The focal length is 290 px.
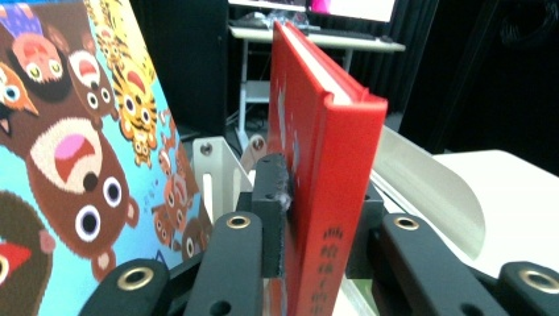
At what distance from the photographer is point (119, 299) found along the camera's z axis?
0.164 feet

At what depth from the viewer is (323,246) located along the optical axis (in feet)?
0.23

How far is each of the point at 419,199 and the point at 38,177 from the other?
0.22 metres

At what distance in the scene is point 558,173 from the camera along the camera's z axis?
4.105 feet

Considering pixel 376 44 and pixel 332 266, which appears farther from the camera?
pixel 376 44

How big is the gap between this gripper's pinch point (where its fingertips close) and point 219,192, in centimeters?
14.4

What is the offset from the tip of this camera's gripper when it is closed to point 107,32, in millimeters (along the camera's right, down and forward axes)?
(-87, -64, 14)

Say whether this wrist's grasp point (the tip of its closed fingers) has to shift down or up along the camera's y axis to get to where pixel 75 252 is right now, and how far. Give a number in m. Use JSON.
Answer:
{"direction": "down", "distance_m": 0.022}

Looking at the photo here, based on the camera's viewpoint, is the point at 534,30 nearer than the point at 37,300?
No

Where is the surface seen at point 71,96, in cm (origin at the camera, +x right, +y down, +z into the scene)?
(-7.1, -2.1, 9.8)

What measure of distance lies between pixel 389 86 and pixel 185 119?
73.44 inches

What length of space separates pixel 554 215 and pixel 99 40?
63.8 centimetres

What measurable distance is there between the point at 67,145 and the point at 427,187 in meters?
0.21

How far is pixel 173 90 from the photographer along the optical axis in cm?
179.3

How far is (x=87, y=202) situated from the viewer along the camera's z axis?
9.6 cm

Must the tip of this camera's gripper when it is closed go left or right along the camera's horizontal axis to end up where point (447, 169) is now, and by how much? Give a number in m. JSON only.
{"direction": "right", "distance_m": 0.104}

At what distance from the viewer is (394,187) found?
239 millimetres

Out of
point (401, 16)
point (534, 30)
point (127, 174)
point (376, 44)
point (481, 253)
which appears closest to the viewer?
point (127, 174)

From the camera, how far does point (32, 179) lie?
7.7 centimetres

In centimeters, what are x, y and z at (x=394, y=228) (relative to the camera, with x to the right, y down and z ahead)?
(2.8, 1.7, 6.8)

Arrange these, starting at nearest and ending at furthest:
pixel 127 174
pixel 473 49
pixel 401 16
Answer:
pixel 127 174 → pixel 473 49 → pixel 401 16

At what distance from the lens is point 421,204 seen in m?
0.21

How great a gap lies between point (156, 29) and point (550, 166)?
2.12m

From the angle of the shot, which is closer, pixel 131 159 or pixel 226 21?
pixel 131 159

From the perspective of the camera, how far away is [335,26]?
2.19 metres

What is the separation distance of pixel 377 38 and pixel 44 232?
81.57 inches

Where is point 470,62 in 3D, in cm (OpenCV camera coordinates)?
(99.4, -50.1, 148.0)
